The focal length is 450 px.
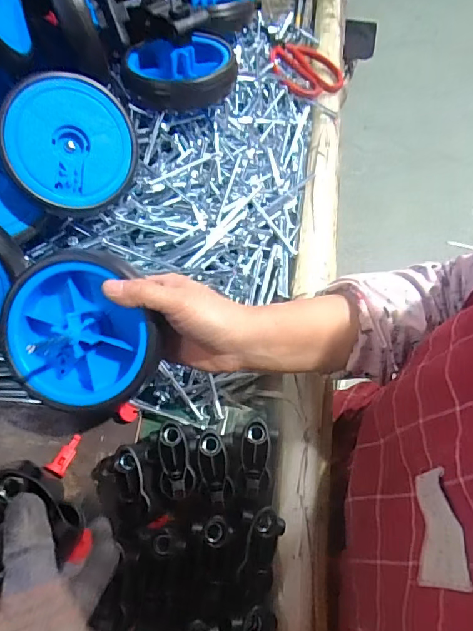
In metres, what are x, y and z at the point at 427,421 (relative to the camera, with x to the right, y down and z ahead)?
(0.124, 0.069, 0.297)

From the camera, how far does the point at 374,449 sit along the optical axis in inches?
13.90

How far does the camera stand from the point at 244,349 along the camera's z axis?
0.35 metres

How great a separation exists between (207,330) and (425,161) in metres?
1.53

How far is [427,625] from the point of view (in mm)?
250

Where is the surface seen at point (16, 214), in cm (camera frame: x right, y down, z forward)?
(-22.7, -10.4, 44.9)

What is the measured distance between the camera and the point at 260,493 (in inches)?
13.97

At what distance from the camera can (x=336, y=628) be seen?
35.8 cm

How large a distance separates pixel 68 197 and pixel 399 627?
432 mm

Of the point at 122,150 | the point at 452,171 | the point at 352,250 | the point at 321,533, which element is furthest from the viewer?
the point at 452,171

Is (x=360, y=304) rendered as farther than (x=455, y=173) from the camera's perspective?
No

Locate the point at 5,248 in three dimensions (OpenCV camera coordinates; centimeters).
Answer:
(-21.5, -6.2, 40.7)

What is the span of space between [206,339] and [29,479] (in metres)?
0.15

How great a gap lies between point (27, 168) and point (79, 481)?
29.4 cm

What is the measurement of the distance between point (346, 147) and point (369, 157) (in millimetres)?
102

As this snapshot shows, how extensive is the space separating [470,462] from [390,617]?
0.11 meters

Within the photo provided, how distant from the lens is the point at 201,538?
338mm

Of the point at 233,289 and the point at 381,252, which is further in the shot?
the point at 381,252

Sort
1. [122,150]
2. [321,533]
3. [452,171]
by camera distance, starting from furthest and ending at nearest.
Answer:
[452,171] > [122,150] > [321,533]

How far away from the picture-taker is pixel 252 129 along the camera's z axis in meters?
0.56

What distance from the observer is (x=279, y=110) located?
1.985 ft

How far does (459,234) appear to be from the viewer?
140.2 centimetres

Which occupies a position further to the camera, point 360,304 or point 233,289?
point 233,289
